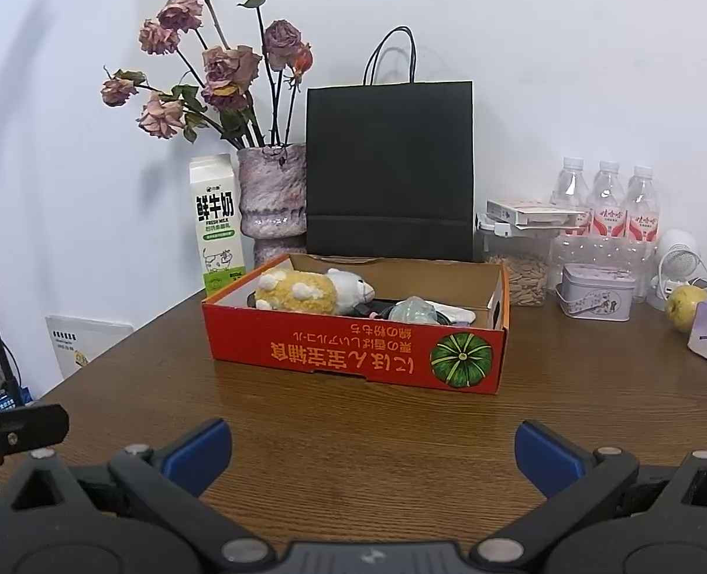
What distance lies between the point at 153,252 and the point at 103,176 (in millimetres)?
239

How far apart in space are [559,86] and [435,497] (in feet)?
2.080

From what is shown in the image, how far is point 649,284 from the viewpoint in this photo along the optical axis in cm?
59.8

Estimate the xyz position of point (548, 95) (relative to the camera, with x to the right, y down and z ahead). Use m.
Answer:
(0.309, -0.317, 0.604)

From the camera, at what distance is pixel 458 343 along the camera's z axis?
0.388 metres

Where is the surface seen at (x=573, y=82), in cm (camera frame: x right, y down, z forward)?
(34.9, -33.9, 58.3)

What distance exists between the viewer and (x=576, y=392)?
39.0cm

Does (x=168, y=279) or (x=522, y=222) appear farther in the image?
(x=168, y=279)

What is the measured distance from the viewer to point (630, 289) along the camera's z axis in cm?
53.3

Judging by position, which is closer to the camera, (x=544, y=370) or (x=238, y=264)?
(x=544, y=370)

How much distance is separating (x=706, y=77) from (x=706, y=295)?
1.278 ft

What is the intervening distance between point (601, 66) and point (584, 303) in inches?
15.53

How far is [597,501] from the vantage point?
0.202 ft

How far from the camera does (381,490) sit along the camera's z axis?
28.7cm

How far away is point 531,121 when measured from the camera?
2.060ft

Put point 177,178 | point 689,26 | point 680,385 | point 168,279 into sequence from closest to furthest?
point 680,385
point 689,26
point 177,178
point 168,279

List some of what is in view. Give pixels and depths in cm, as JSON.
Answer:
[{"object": "red cardboard box", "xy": [356, 352], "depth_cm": 42.5}, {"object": "brown wooden table", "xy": [374, 419], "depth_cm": 37.3}]

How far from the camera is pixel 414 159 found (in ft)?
1.948
